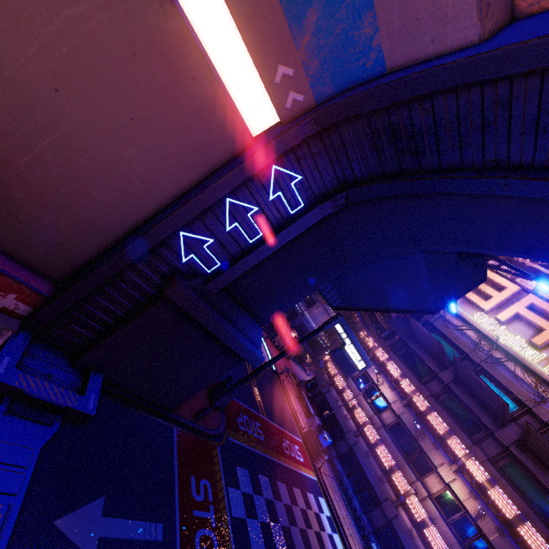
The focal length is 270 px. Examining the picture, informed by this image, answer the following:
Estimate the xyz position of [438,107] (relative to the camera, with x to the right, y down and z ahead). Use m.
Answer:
(3.07, -3.12, 5.12)

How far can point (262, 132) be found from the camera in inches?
279

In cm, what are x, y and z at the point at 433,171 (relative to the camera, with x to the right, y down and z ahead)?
(352, -227, 608)

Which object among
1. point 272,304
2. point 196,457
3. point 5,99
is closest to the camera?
point 5,99

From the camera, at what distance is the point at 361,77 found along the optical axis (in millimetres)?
5668

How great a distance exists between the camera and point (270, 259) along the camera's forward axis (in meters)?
8.30

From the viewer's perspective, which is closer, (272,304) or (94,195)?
(94,195)

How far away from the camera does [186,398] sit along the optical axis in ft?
32.0

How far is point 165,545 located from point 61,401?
4.58 metres

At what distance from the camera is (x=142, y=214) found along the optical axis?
6957 mm

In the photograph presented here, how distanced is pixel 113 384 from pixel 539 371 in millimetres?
26244

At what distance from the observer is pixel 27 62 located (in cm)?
484

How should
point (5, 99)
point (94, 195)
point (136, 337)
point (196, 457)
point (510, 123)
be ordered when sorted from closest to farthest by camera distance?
1. point (510, 123)
2. point (5, 99)
3. point (94, 195)
4. point (136, 337)
5. point (196, 457)

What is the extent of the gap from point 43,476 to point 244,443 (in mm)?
9385

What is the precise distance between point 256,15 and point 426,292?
35.1 feet

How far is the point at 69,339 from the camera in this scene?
7.50 m

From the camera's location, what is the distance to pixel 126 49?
17.1 ft

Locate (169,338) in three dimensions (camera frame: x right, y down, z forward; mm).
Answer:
(-3107, 1890, 8117)

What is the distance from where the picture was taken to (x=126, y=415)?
27.6 feet

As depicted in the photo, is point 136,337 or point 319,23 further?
point 136,337

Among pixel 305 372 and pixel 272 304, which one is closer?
pixel 272 304

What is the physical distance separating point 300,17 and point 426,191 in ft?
14.3

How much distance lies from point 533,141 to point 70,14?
8105 mm
